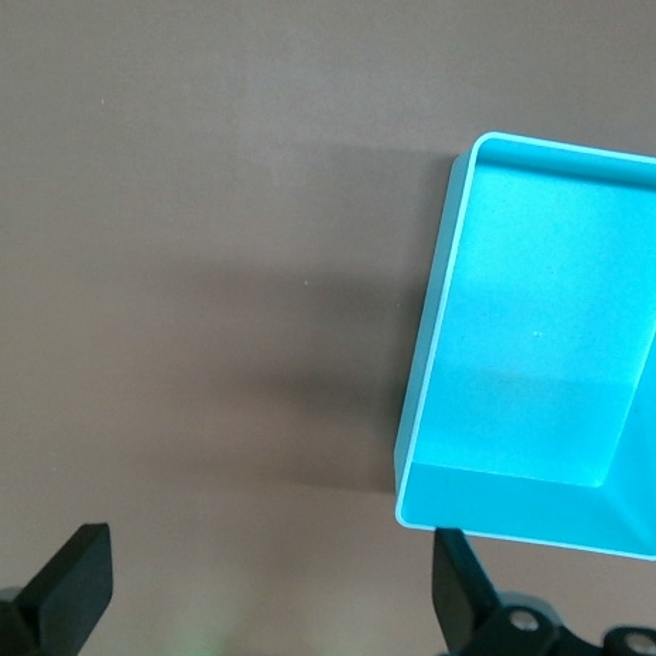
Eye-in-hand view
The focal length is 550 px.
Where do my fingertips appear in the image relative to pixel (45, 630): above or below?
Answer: Above
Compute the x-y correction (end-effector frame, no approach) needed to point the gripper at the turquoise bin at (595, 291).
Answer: Right: 27.4cm; up: 6.7cm
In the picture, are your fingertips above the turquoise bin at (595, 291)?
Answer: No
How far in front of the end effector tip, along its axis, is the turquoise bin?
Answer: 34.7cm
